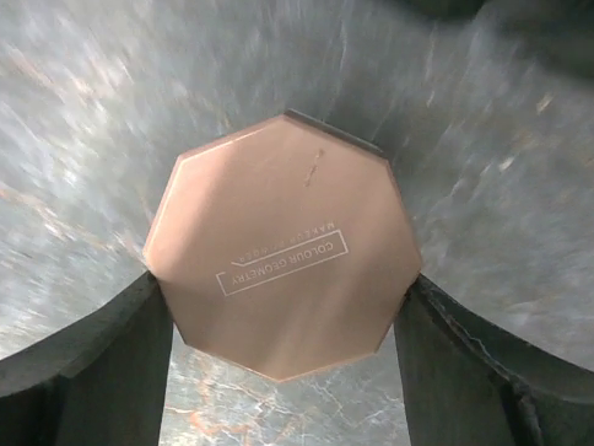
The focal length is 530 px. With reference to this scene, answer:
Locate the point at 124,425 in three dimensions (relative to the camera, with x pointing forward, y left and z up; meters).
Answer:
(0.100, 0.033, -0.038)

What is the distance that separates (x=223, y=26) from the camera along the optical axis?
179 mm

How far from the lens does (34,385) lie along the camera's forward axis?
0.069m

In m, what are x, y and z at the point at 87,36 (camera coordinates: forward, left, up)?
(0.179, 0.072, 0.064)

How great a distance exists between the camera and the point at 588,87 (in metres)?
0.185

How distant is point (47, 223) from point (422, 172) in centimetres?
14.1

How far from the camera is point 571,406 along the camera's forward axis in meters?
0.056

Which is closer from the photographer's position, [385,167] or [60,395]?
[60,395]

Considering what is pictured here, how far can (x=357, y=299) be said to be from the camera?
0.133 metres

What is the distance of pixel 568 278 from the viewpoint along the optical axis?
8.04 inches

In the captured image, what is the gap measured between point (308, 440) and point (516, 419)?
0.554 feet

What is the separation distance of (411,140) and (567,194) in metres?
0.062

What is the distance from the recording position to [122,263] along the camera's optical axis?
202 mm

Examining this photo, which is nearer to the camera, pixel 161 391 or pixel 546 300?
pixel 161 391

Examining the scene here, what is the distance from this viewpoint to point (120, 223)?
0.648 ft

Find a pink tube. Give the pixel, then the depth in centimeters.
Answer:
(282, 247), 12.7 centimeters

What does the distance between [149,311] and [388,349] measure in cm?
12.2
